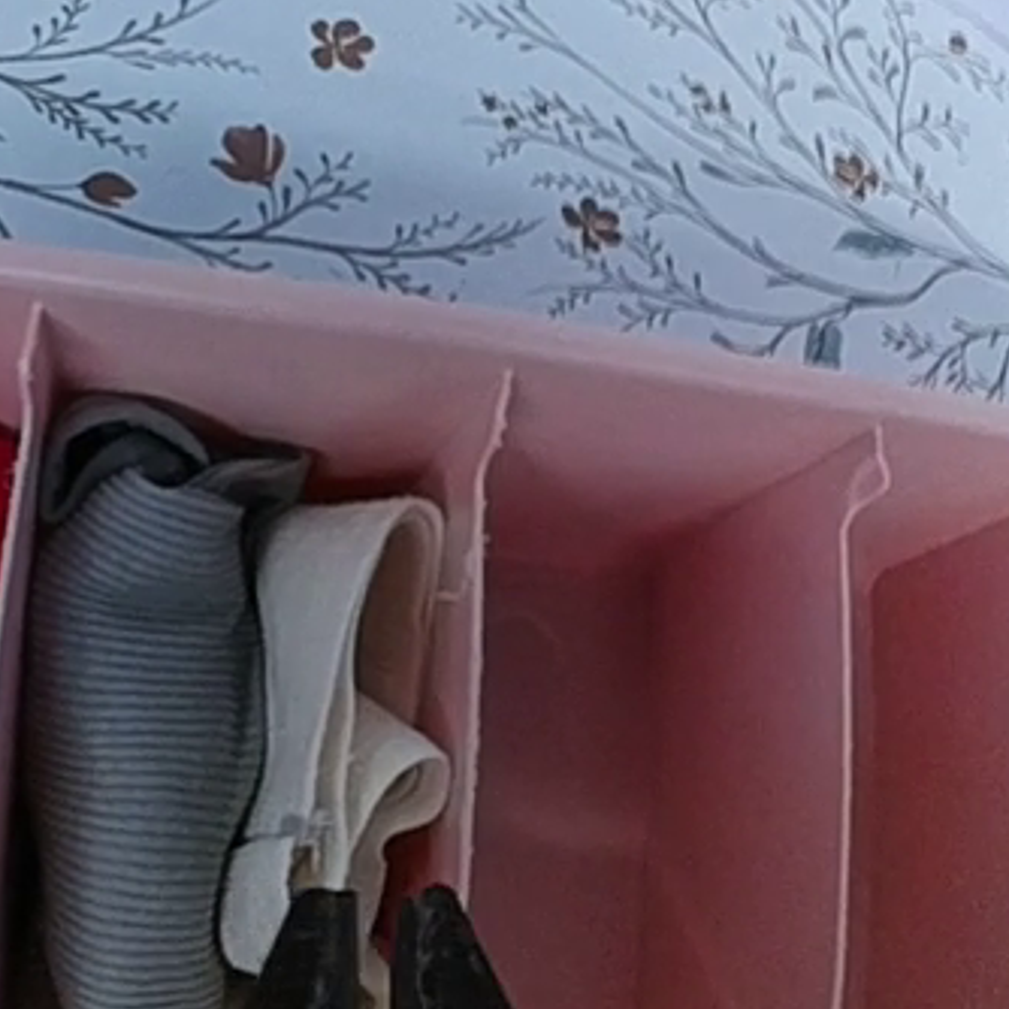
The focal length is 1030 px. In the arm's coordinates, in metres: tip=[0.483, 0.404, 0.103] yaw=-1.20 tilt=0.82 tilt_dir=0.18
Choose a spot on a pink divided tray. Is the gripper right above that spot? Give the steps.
Pink divided tray: pixel (874, 720)
Going straight down, the gripper lands at: (273, 855)
Offset right in the image ≈ 0.129 m
Offset up in the image ≈ 0.018 m
Image right, in the arm's axes = (cos(yaw), sin(yaw)) = (cos(-1.20), sin(-1.20)) = (0.362, -0.932)
Image up, in the arm's axes = (-sin(yaw), cos(yaw)) = (0.932, 0.362)
Move = offset right × image right + offset up × image up = 0.129 × (0.362, -0.932) + 0.018 × (0.932, 0.362) = (0.063, -0.114) m
Goal = tip + move = (0.483, 0.404) + (0.063, -0.114) = (0.546, 0.290) m
Distance to move = √(0.063² + (-0.114)²) = 0.130 m
Lined up (within 0.02 m)? 0.130 ≥ 0.02, so no
